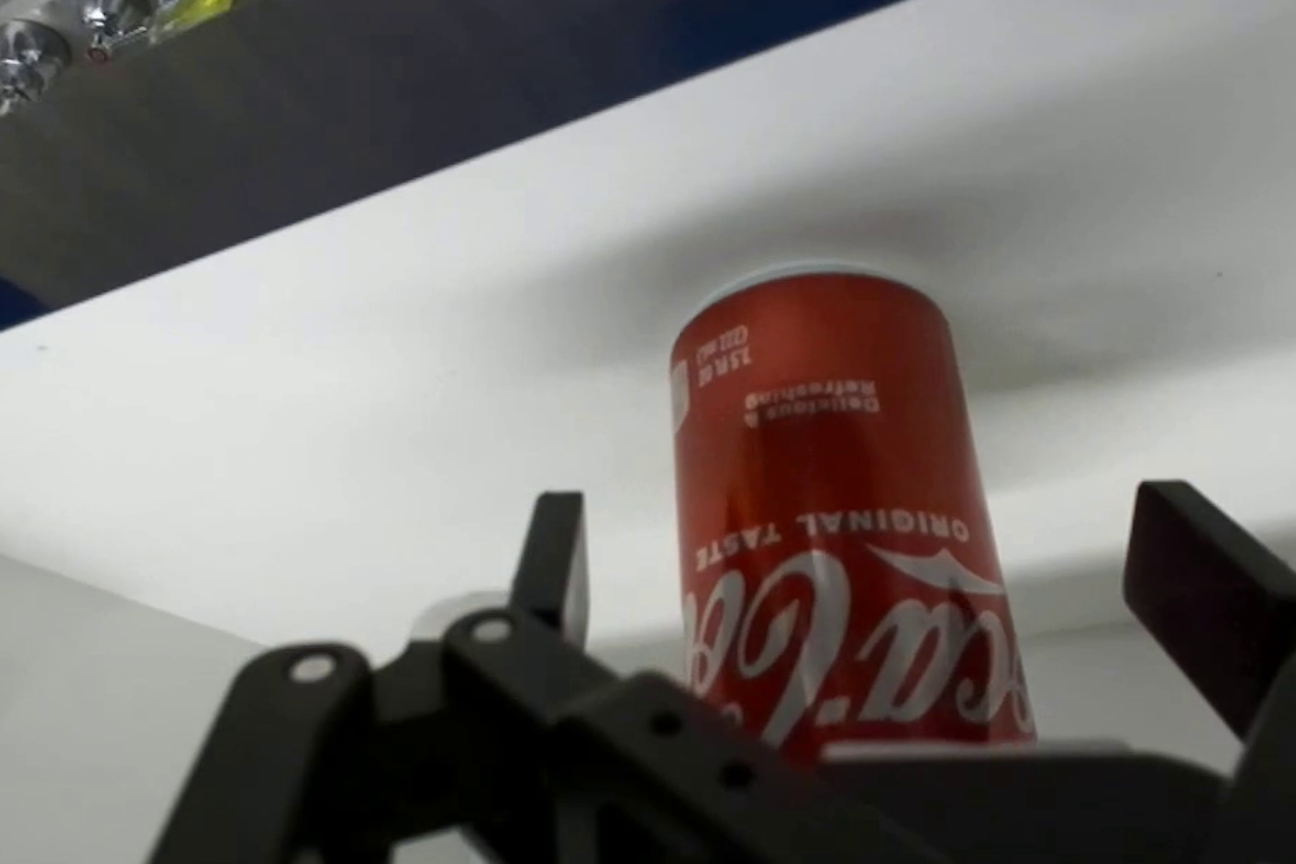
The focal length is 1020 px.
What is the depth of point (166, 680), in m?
0.35
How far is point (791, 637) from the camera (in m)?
0.15
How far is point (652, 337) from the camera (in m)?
0.21
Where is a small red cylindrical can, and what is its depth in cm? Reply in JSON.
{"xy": [845, 604], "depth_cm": 15.5}
